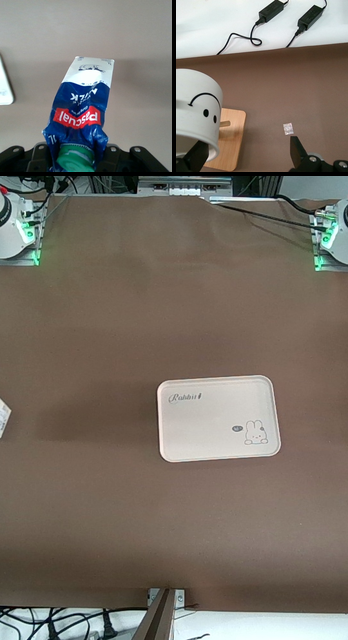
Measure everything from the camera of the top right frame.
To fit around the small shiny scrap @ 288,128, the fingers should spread 2.5 cm.
